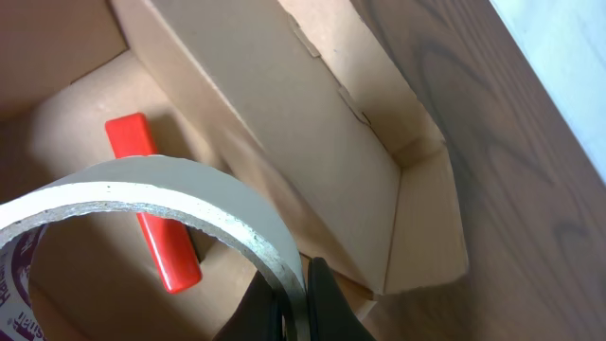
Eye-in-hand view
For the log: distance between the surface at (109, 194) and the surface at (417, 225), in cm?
16.0cm

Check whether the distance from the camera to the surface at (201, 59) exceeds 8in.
No

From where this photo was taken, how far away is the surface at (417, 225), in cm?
17.8cm

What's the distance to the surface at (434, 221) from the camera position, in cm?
17.4cm

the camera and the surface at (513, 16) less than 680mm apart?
Yes

